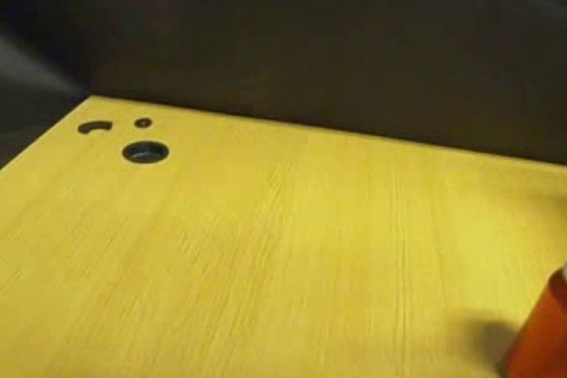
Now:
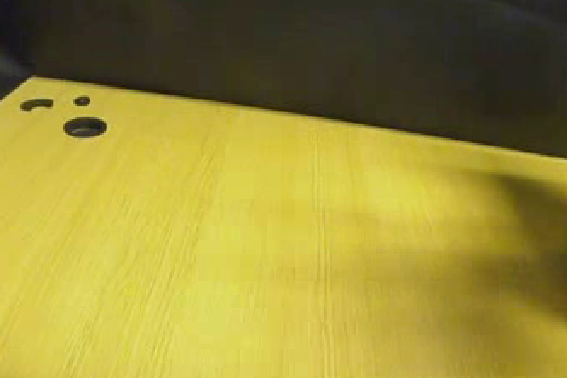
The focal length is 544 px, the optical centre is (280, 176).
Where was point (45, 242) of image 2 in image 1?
[101, 277]
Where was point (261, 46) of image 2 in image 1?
[334, 62]
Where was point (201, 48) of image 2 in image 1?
[270, 64]
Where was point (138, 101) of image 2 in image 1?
[203, 122]
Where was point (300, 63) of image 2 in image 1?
[376, 80]
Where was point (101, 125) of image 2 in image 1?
[163, 148]
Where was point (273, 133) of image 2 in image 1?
[348, 154]
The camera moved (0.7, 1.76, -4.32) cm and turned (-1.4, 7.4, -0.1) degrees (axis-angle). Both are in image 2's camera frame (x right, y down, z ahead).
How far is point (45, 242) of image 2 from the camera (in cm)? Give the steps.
In image 1: (101, 277)
Lens distortion: too large to triangulate
Estimated depth ≈ 44.6 cm
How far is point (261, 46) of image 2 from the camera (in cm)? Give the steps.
In image 1: (334, 62)
Lens distortion: too large to triangulate
Estimated depth ≈ 65.5 cm
